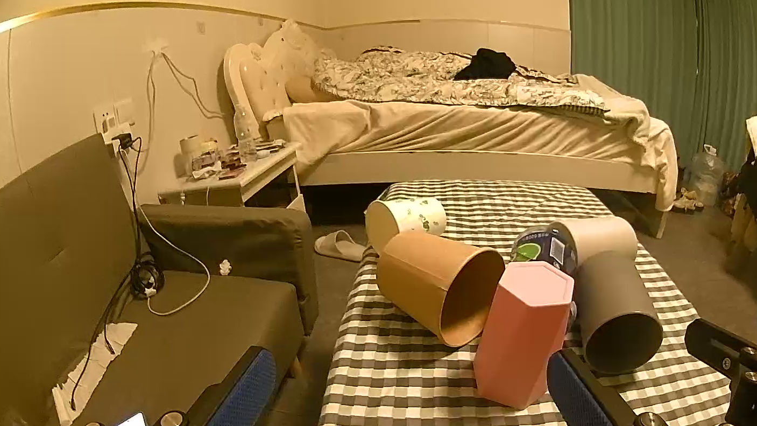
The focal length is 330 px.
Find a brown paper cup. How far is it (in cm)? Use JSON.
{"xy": [441, 282], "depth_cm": 23.9}
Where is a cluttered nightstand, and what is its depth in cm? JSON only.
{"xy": [256, 182], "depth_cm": 98.2}
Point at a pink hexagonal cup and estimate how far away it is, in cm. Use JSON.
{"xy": [528, 316], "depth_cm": 18.5}
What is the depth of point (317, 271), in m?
1.25
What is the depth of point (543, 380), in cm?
20.8
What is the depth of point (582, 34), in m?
2.11
